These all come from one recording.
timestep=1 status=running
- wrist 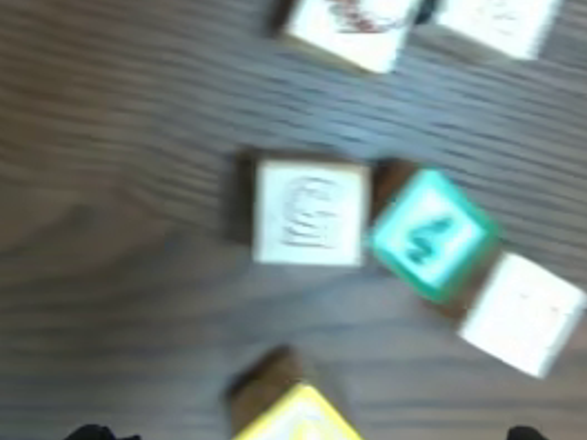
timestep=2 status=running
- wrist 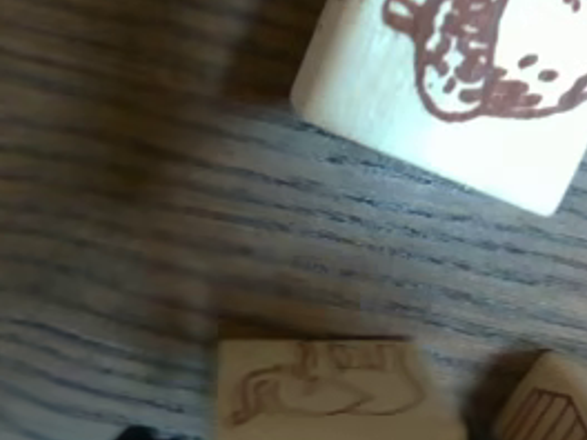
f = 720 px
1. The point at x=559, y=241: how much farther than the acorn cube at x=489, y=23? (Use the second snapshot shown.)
The point at x=559, y=241 is 1.5 inches farther back.
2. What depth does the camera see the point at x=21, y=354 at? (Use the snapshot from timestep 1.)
Its depth is about 9.1 inches.
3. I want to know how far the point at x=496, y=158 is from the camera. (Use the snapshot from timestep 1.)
9.5 inches.
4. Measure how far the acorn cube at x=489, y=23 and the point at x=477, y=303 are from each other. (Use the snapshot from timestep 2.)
It comes to 2.1 inches.
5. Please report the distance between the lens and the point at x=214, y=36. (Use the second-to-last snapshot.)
About 8.8 inches from the camera.
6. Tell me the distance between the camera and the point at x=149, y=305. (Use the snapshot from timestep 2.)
About 4.4 inches from the camera.
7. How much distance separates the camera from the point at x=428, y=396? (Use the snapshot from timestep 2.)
I'd say 3.7 inches.
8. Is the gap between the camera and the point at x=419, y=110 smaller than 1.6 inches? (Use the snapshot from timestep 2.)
no
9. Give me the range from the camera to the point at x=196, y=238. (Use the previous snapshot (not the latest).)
I'd say 9.2 inches.
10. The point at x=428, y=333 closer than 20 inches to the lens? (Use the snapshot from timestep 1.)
yes
